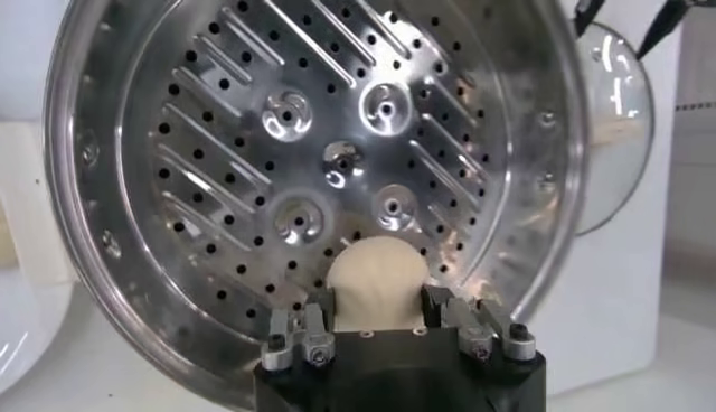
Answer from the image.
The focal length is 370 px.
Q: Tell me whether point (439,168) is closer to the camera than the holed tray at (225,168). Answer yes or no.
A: No.
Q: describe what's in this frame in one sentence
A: A black gripper holds a pale, rounded, bun-like item over a round shiny metal steamer pan with holes in its base, on a white surface with a glass lid off to the right.
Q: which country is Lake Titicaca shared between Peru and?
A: Bolivia
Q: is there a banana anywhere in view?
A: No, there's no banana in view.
